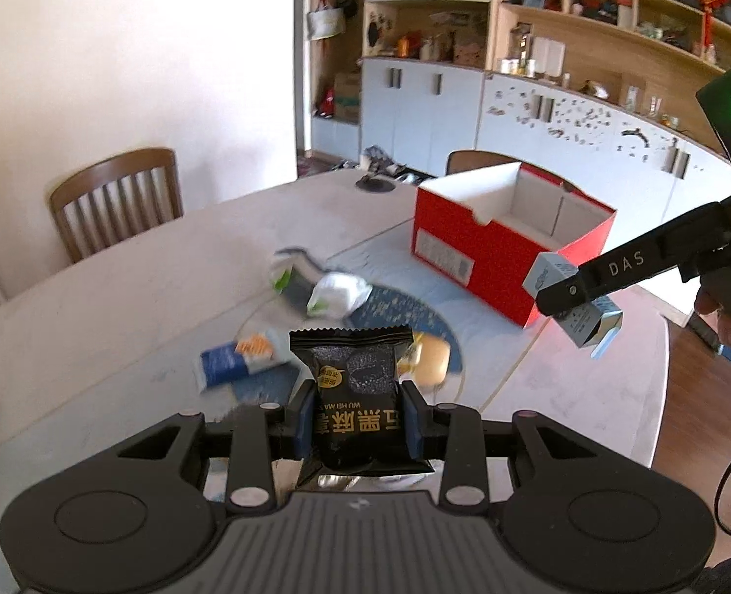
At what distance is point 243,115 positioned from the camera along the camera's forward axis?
1217mm

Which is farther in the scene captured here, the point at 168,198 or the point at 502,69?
the point at 502,69

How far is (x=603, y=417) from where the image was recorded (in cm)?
31.4

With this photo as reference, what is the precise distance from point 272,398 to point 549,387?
0.28m

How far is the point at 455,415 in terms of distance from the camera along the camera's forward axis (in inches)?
3.82

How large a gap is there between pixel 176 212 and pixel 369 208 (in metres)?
0.82

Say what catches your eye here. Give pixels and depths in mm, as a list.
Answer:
- open red box [499,263]: 418 mm
- black snack packet [356,391]: 133 mm

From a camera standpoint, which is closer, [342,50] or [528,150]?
[528,150]

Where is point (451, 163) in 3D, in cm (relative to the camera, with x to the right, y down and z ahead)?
(24.8, -38.2, 98.4)

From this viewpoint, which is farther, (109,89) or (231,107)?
(231,107)

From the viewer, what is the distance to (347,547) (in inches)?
1.87

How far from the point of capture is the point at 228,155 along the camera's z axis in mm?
1257

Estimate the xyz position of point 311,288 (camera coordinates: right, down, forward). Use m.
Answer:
(-0.059, -0.009, 0.404)

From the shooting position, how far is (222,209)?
0.64 metres

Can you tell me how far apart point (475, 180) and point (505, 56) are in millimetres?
1980

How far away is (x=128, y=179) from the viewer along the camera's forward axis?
38.89 inches

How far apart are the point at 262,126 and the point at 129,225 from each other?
639mm

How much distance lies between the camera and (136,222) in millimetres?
1075
